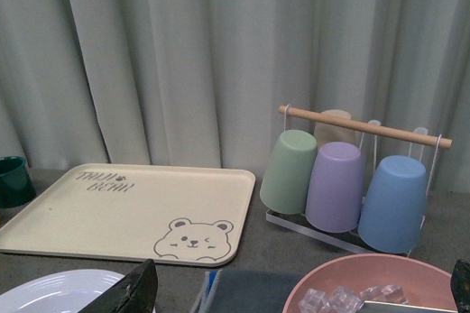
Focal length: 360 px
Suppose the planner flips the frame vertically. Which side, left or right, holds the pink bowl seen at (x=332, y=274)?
right
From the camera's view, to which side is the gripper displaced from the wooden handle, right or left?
left
